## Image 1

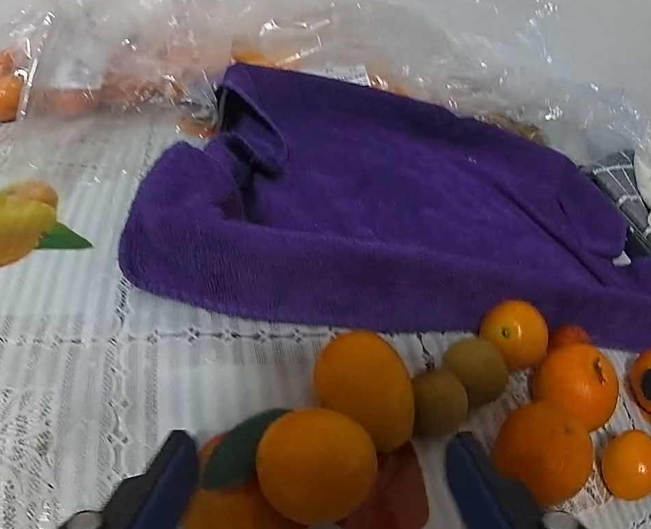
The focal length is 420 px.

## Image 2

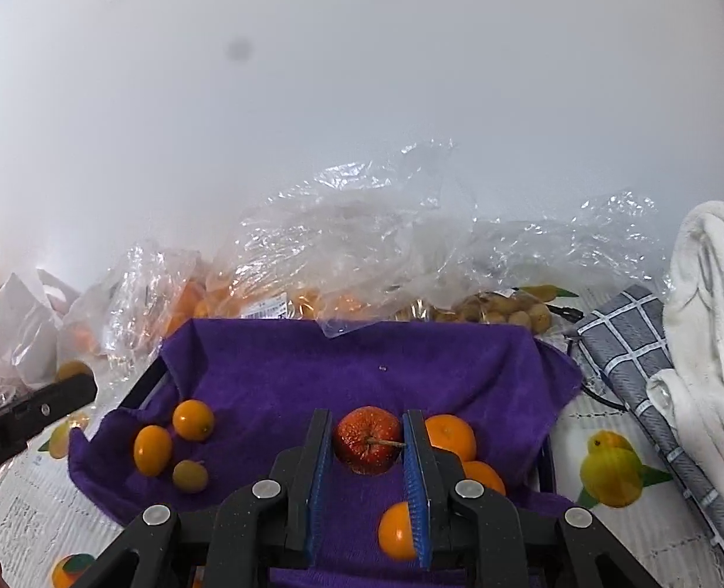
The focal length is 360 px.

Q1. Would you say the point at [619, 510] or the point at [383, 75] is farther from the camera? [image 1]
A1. The point at [383, 75] lies farther out.

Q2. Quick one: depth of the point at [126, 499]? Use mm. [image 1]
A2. I'd say 70 mm.

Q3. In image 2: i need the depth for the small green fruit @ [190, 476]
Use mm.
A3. 203 mm.

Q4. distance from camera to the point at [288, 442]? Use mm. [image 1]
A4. Estimated at 105 mm.

